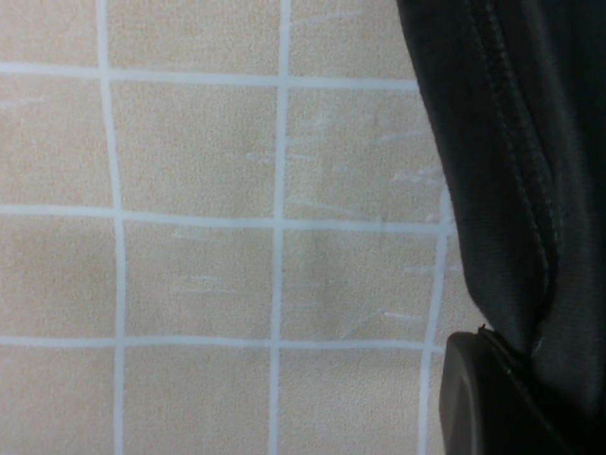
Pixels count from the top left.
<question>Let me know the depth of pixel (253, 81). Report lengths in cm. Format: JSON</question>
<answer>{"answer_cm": 16.1}</answer>
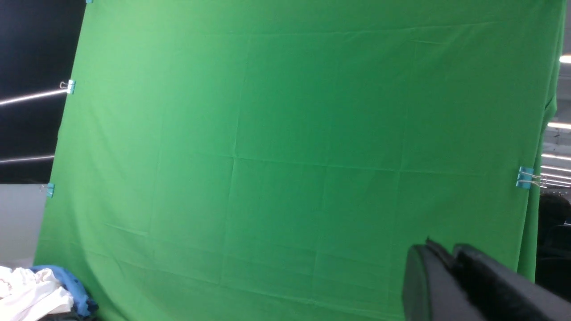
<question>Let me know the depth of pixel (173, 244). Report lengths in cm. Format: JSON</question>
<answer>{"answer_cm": 78.2}</answer>
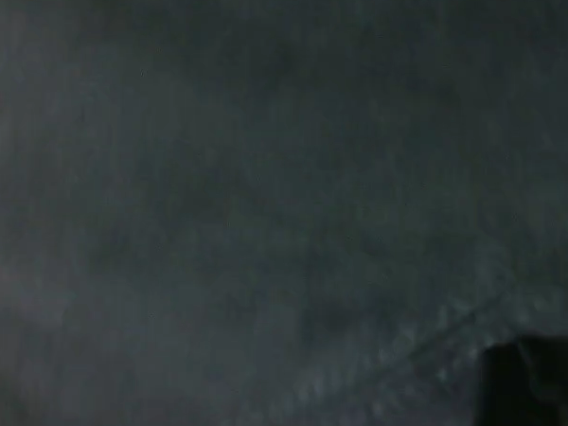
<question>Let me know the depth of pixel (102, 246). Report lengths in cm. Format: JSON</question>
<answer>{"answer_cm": 14.5}</answer>
